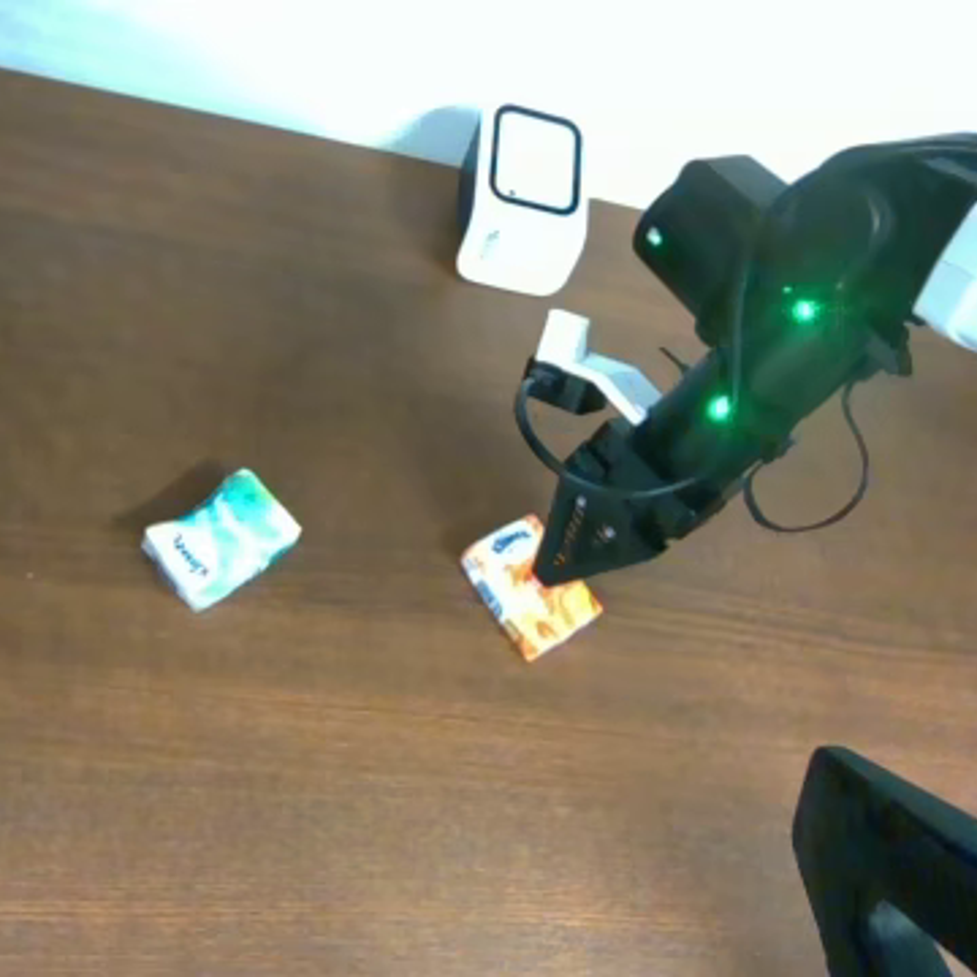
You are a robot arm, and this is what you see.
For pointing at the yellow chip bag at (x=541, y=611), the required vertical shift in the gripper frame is down.
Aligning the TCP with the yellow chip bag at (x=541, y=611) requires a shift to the right.
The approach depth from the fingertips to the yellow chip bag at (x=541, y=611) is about 0.373 metres.
